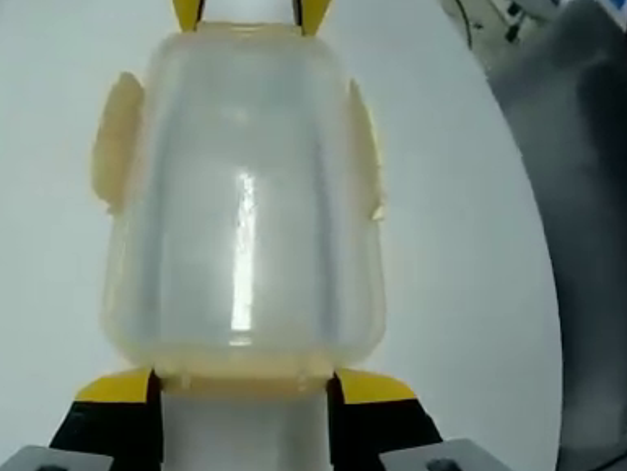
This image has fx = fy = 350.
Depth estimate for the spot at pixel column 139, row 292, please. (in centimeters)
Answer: 16.4
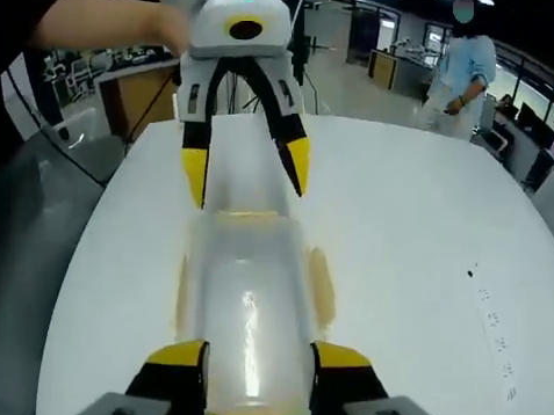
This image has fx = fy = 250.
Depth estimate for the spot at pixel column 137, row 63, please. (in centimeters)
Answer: 144.0
